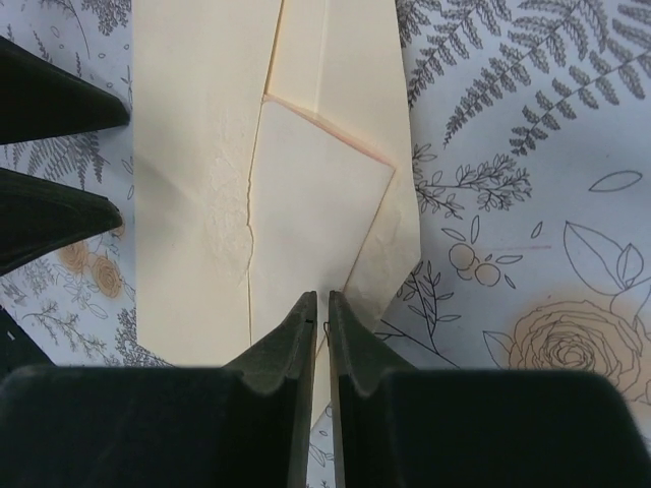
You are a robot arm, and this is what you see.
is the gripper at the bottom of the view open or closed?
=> it's almost fully closed, with just a thin gap between the fingers.
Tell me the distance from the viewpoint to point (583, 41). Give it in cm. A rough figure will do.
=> 11 cm
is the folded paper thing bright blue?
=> no, it's cream
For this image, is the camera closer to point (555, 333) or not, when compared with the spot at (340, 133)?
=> Yes
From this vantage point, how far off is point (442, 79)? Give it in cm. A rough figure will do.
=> 13 cm
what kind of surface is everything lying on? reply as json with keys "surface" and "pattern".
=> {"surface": "pale printed covering", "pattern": "line-drawn flowers, leaves and ferns"}
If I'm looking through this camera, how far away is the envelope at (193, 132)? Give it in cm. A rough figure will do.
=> 19 cm
